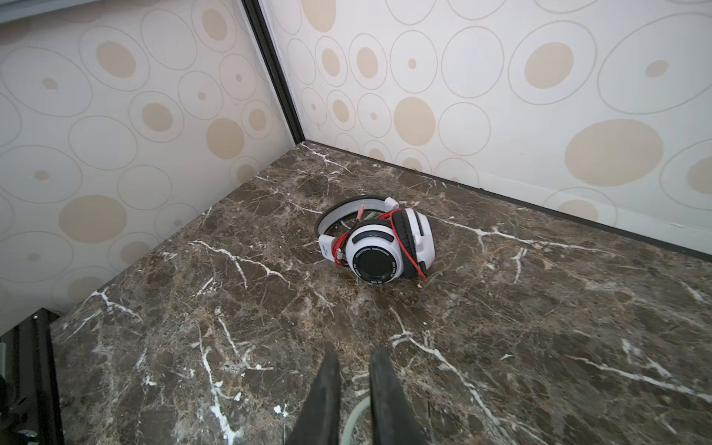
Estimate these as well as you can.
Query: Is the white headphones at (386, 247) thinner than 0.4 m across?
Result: Yes.
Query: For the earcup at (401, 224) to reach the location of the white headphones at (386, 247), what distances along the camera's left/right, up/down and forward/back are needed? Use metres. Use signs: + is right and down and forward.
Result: [-0.022, 0.031, -0.004]
